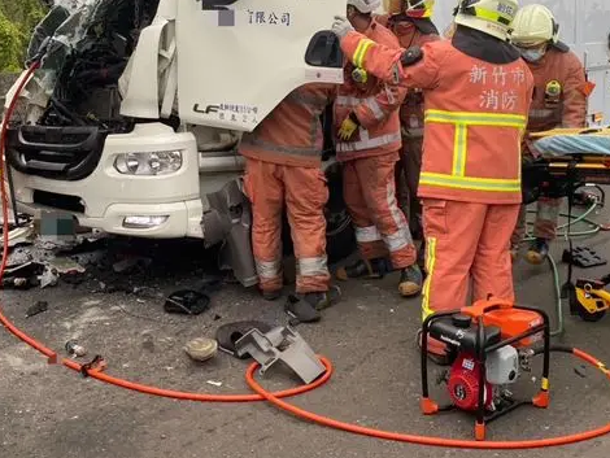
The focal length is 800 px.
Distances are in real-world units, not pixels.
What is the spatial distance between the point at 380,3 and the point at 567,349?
8.13ft

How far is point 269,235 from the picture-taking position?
4942mm

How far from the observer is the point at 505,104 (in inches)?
146

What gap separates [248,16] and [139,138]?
96 cm

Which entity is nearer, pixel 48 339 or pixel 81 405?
pixel 81 405

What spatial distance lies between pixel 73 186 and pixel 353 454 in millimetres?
2588

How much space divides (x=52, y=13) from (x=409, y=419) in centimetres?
369

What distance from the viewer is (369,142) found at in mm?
5083

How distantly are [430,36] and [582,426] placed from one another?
283 centimetres

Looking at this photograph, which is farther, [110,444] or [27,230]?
[27,230]

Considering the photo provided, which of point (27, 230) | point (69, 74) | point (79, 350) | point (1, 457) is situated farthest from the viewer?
point (27, 230)

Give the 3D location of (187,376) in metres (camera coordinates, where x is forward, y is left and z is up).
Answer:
(4.04, 0.58, -0.73)

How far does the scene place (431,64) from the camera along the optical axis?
3.67 meters

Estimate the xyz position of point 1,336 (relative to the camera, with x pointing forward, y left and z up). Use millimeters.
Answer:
(4655, 1722, -608)

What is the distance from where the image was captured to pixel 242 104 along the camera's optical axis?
4.60 m

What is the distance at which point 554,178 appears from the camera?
432 cm

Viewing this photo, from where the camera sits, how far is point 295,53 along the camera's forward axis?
14.8ft

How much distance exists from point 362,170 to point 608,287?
5.97ft

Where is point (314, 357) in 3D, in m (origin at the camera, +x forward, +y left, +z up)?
(4.00, -0.05, -0.63)

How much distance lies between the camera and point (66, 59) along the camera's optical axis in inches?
200

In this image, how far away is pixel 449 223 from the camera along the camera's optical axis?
3.83 meters

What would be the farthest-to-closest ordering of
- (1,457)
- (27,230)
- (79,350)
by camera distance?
1. (27,230)
2. (79,350)
3. (1,457)

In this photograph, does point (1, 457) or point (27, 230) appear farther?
point (27, 230)
